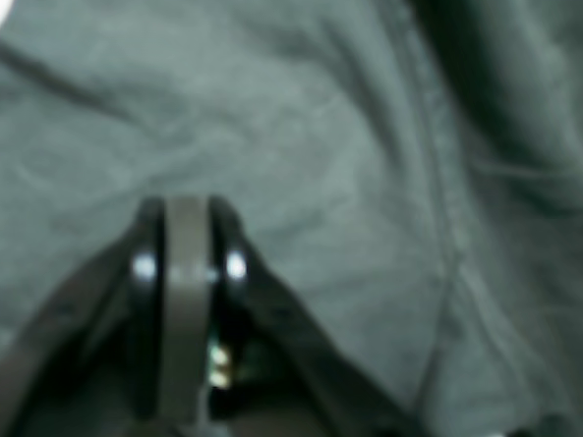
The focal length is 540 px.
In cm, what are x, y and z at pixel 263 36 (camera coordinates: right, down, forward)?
(-1.0, -5.9, 18.2)

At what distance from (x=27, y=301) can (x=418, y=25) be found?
0.515 ft

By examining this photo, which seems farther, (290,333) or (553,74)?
(553,74)

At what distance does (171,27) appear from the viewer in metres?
0.17

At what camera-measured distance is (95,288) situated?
88mm

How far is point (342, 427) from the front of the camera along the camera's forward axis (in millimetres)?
66

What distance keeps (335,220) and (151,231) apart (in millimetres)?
92

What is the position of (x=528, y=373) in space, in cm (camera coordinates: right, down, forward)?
(8.0, 5.5, 20.3)

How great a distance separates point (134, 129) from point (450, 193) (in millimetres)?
108

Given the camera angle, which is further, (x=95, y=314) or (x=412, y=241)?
(x=412, y=241)

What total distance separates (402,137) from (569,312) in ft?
0.29

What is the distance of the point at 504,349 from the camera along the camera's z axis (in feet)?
0.66

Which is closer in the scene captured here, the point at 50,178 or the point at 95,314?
the point at 95,314

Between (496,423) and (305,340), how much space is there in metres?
0.14

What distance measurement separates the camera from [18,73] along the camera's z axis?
0.514 feet

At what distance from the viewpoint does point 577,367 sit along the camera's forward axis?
210 mm

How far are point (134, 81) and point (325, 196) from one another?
73 mm

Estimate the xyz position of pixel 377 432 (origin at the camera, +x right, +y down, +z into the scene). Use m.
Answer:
(0.010, 0.026, 0.067)

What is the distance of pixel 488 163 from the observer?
202 mm

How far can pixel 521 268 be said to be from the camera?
0.21m

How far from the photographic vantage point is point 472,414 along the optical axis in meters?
0.20
